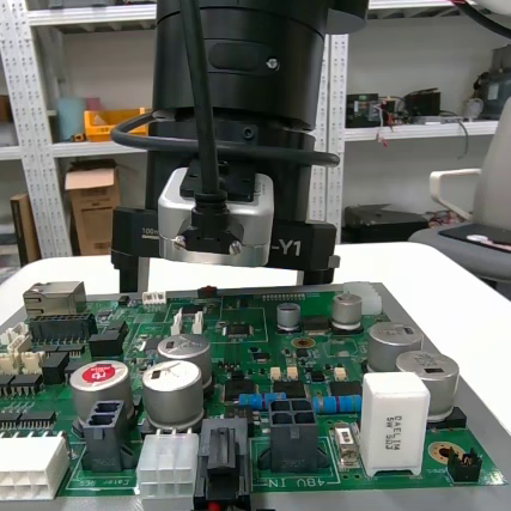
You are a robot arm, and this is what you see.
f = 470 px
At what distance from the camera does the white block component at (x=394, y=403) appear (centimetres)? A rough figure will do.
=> I'd say 11 cm.
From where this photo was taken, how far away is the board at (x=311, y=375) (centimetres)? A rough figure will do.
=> It's 17 cm away.
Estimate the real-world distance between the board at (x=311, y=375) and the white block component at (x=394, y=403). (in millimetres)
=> I'd say 61 mm.
